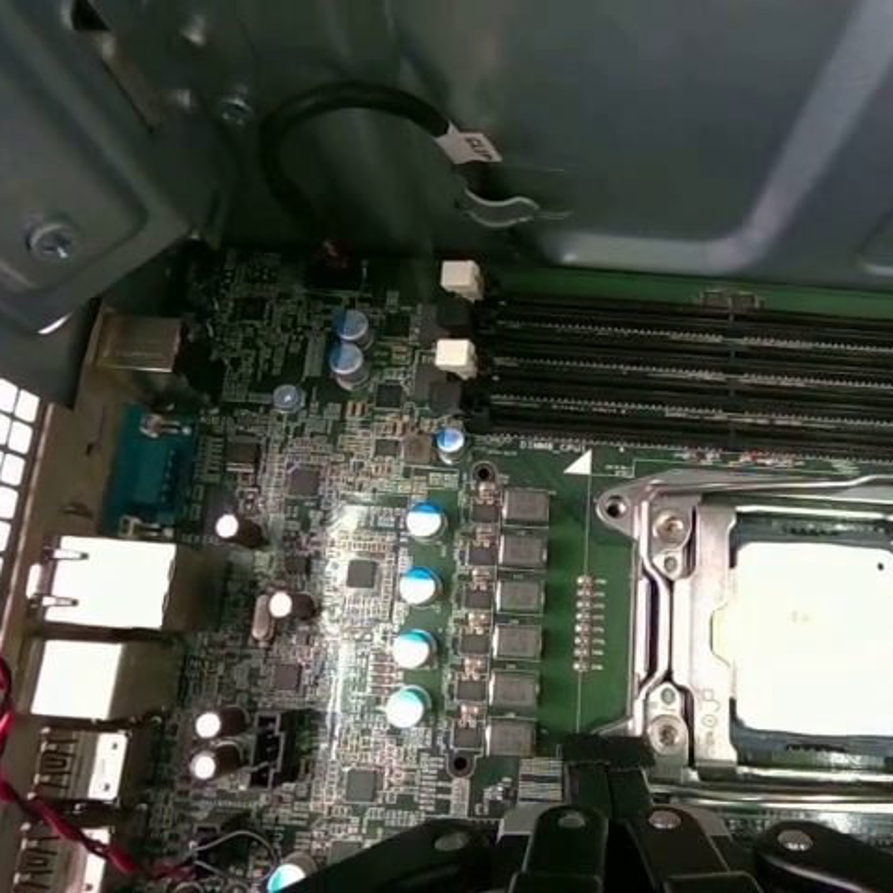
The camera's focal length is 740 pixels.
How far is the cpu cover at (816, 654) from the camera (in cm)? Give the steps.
Physical span ≈ 7.4 cm
Edge pixels: (812, 807), (822, 478)
Apparent span = √((822 − 812)² + (807 − 478)²) = 329 px
Depth = focal length × physical span / apparent span = 740 × 7.4 / 329 = 16.6 cm
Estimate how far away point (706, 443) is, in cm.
18.0
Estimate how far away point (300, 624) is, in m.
0.169
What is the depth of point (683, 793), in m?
0.159
